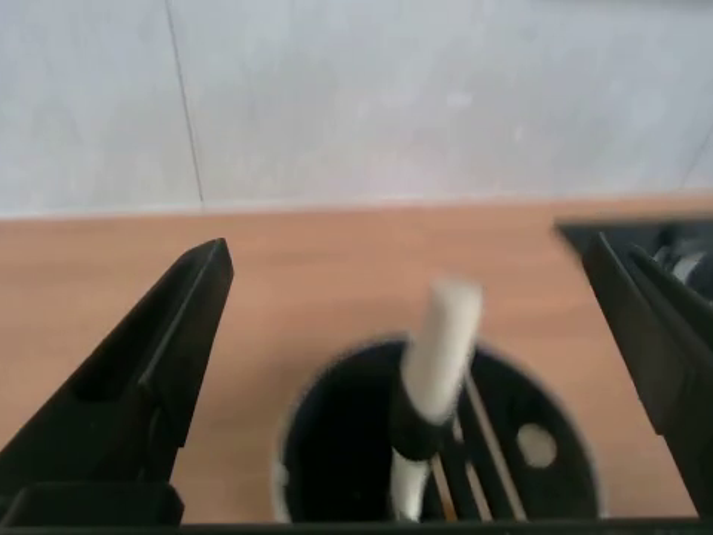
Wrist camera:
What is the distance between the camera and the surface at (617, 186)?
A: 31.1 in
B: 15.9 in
A

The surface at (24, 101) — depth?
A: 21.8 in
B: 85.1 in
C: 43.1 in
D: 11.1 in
A

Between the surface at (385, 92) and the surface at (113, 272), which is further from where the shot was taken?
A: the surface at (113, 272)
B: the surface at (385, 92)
B

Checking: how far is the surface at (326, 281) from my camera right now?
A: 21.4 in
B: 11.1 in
A

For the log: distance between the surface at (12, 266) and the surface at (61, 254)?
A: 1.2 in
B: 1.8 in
B

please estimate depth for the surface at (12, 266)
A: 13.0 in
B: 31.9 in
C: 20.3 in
C

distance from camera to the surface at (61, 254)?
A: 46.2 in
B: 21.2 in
B

